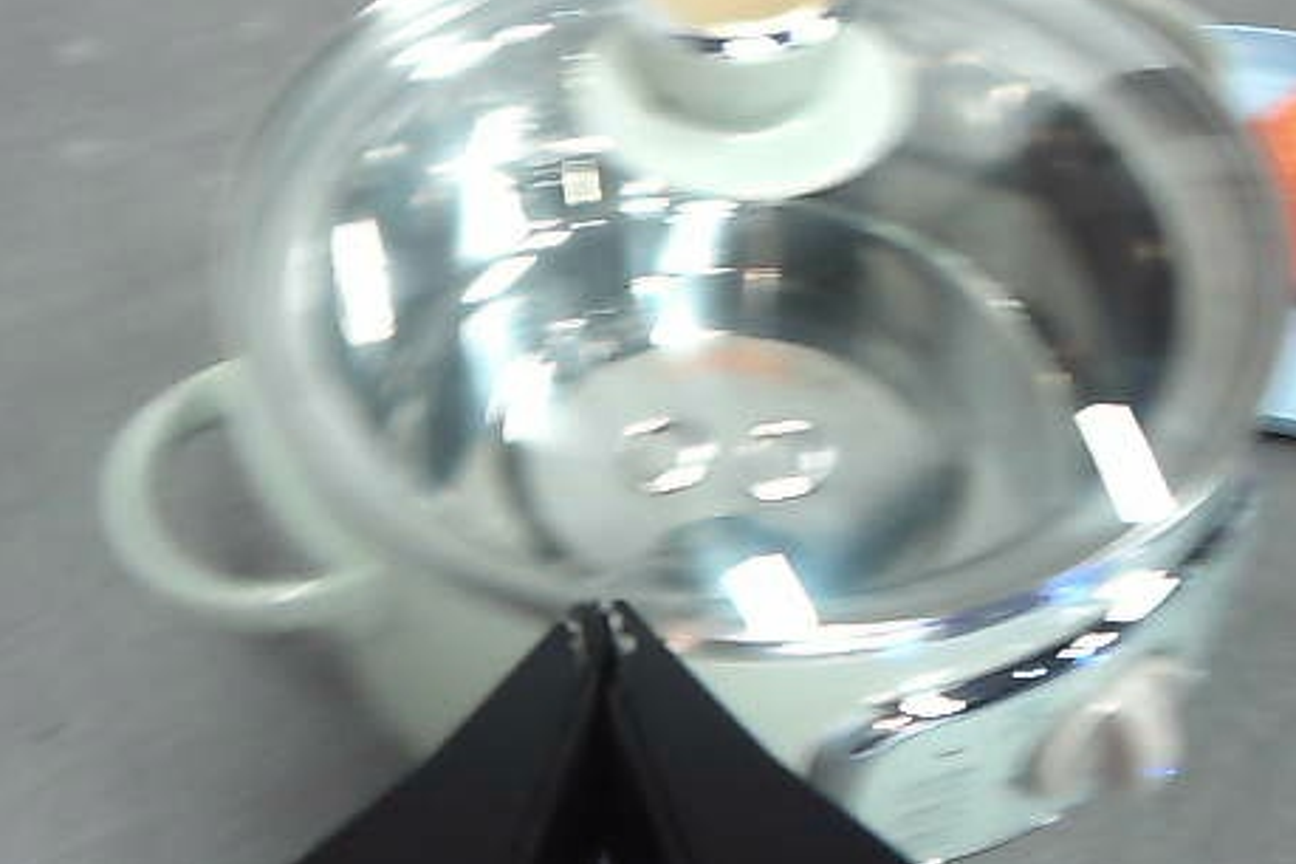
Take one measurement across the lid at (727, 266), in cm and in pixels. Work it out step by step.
Actual span: about 23.7 cm
Endpoints: (249, 167), (1263, 377)
Span in the image = sqrt((1263 - 249)^2 + (377 - 167)^2) = 1036 px
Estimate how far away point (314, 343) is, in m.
0.296
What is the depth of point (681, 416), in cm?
40.1
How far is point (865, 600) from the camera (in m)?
0.233
